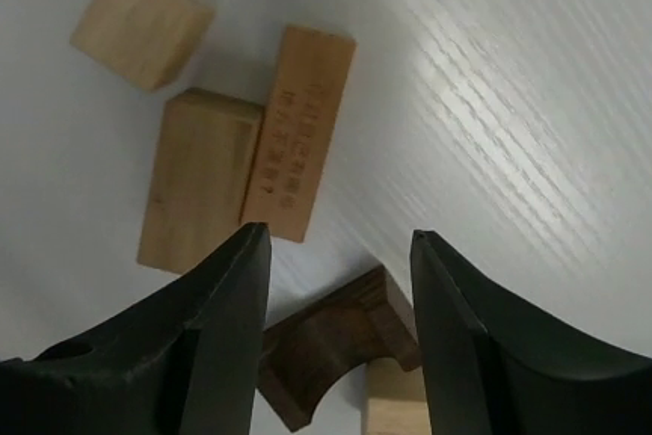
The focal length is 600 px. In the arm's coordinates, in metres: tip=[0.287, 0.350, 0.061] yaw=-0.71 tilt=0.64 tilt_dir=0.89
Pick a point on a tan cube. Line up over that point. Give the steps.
Tan cube: pixel (139, 27)
Going straight down, the gripper lands at: (342, 168)
Gap right in the picture: about -0.061 m
Gap up in the picture: about 0.053 m
Picture right, in the arm's axes = (cos(yaw), sin(yaw)) = (cos(-0.71), sin(-0.71)) = (0.758, -0.652)
Picture up, in the arm's axes = (-sin(yaw), cos(yaw)) = (0.652, 0.758)
Move = gap right * picture right + gap up * picture up = -0.061 * (0.758, -0.652) + 0.053 * (0.652, 0.758) = (-0.012, 0.080) m
Target = tip + move = (0.287, 0.350) + (-0.012, 0.080) = (0.275, 0.430) m
Distance to move = sqrt((-0.012)^2 + 0.080^2) = 0.081 m
Already lined up (within 0.02 m)? 0.081 >= 0.02, so no
